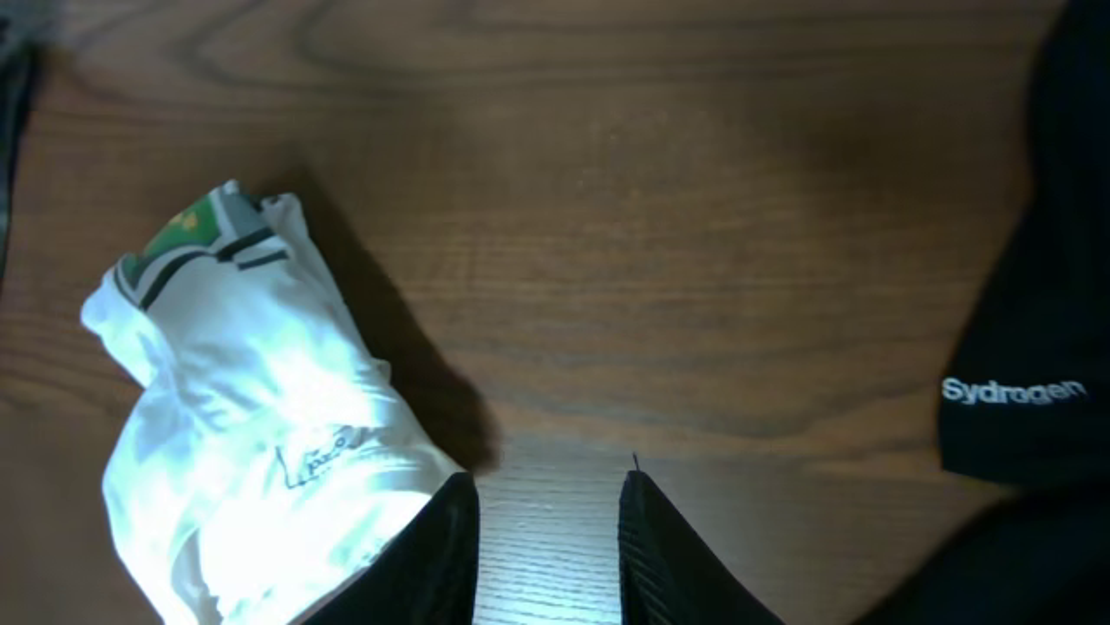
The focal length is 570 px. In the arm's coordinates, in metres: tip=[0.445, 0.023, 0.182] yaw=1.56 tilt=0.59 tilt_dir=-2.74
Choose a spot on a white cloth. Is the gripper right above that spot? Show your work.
White cloth: at (274, 469)
Spot straight below the gripper: (653, 421)
Error right in the picture ≈ -0.177 m
Error up in the picture ≈ -0.024 m
Picture right, in the arm's axes = (cos(yaw), sin(yaw)) = (cos(1.56), sin(1.56)) = (0.011, 1.000)
Picture up, in the arm's axes = (-sin(yaw), cos(yaw)) = (-1.000, 0.011)
Move = error right · picture right + error up · picture up = -0.177 · (0.011, 1.000) + (-0.024) · (-1.000, 0.011) = (0.022, -0.177) m
Target = tip + move = (0.445, 0.023) + (0.022, -0.177) = (0.467, -0.154) m
Distance to move = √(0.022² + (-0.177)²) = 0.178 m
Lined up (within 0.02 m)? 0.178 ≥ 0.02, so no
